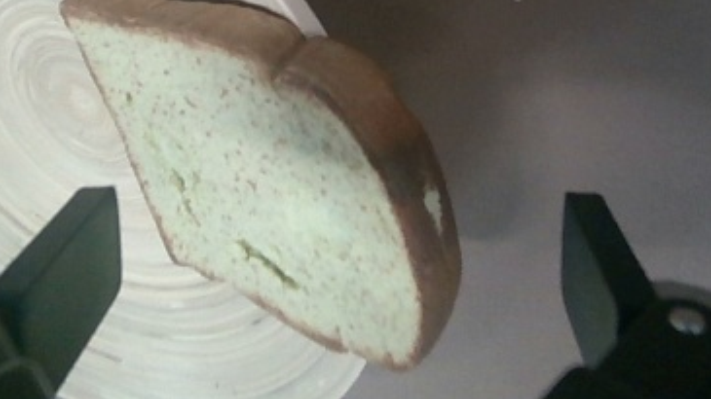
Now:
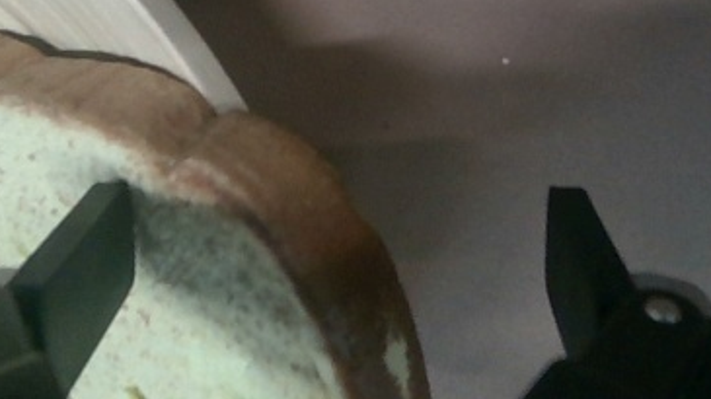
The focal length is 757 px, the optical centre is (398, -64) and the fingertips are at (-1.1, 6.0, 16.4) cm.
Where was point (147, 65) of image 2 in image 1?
[251, 5]
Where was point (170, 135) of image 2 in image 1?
[274, 52]
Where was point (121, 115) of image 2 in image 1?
[238, 39]
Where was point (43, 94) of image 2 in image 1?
[178, 26]
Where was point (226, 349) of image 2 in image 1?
[314, 201]
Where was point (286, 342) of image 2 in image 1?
[357, 190]
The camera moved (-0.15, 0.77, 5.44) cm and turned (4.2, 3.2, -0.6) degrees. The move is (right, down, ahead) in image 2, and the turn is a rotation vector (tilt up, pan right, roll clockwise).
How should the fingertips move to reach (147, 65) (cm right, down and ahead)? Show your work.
Match in image 1: (251, 5)
Lens distortion: small
Corrected for the turn = (251, 5) rotated by (-4.2, -3.2, 0.6) degrees = (204, 61)
Parallax in x = 204 - 147 = 57 px
Pixels from centre = 204 - 398 = -194 px
Depth = (focal length * move right - pixels from centre * move ahead) / parallax = (757 * (-0.15) - (-194) * 5.44) / 57 = (-113.55 - (-1055.36)) / 57 = 941.81 / 57 = 16.5 cm
Right of the camera = (x - centre x) * depth / focal length = (147 - 398) * 16.5 / 757 = -5.5 cm
Down from the camera = (y - centre y) * depth / focal length = (65 - (-64)) * 16.5 / 757 = 2.8 cm
From the fingertips = (right, down, depth) - fingertips = (-5.5, 2.8, 16.5) - (-1.1, 6.0, 16.4) = (-4.4, -3.2, 0.1) cm
Between the fingers? no
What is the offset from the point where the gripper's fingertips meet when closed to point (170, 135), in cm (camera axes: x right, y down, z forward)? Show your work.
Match in image 1: (274, 52)
Lens distortion: small
Corrected for the turn = (274, 52) rotated by (-4.2, -3.2, 0.6) degrees = (227, 110)
Parallax in x = 227 - 170 = 57 px
Pixels from centre = 227 - 398 = -171 px
Depth = (focal length * move right - pixels from centre * move ahead) / parallax = (757 * (-0.15) - (-171) * 5.44) / 57 = (-113.55 - (-930.24)) / 57 = 816.69 / 57 = 14.3 cm
Right of the camera = (x - centre x) * depth / focal length = (170 - 398) * 14.3 / 757 = -4.3 cm
Down from the camera = (y - centre y) * depth / focal length = (135 - (-64)) * 14.3 / 757 = 3.8 cm
From the fingertips = (right, down, depth) - fingertips = (-4.3, 3.8, 14.3) - (-1.1, 6.0, 16.4) = (-3.2, -2.2, -2.1) cm
Between the fingers? no
